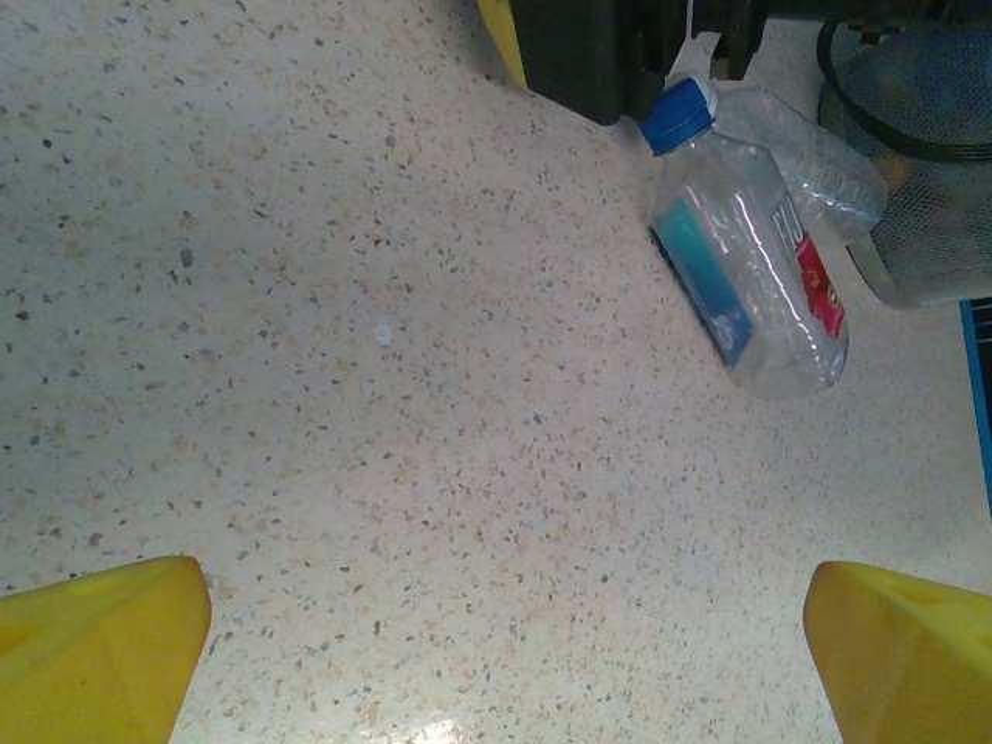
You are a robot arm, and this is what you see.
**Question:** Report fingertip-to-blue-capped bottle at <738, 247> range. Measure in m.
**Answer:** 0.233m

